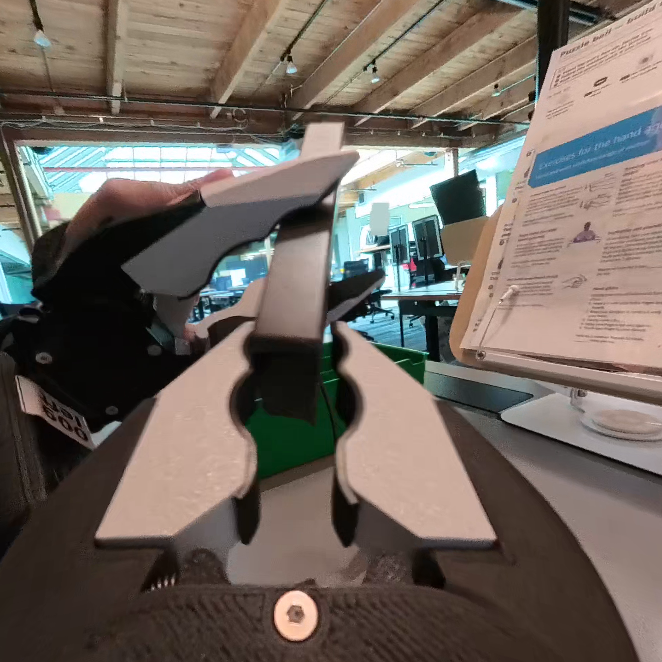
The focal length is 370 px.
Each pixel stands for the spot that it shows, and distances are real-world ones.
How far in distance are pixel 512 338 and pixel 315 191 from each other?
38.2 centimetres

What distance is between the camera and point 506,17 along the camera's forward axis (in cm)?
431.6

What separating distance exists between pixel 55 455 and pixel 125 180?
0.105 meters

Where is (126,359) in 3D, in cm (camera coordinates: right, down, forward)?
(-9.2, 1.3, 15.6)

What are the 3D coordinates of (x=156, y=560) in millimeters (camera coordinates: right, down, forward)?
(-29, 37, 55)

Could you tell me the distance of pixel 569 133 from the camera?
0.502 metres

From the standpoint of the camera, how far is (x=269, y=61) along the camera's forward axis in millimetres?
4678

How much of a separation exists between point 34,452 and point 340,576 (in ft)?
0.831

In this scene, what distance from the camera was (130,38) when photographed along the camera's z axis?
3788 mm

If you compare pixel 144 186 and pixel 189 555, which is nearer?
pixel 189 555

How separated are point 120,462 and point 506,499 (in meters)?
0.075

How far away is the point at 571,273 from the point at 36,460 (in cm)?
49.2

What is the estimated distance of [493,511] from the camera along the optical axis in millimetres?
68

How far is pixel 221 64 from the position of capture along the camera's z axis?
4.518m

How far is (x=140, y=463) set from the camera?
0.070 meters

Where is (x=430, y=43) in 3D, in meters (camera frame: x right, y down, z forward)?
(1.170, -3.489, 4.993)

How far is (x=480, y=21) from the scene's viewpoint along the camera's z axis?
456.3 centimetres

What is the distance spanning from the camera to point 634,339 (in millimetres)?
366

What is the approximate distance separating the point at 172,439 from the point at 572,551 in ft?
0.252
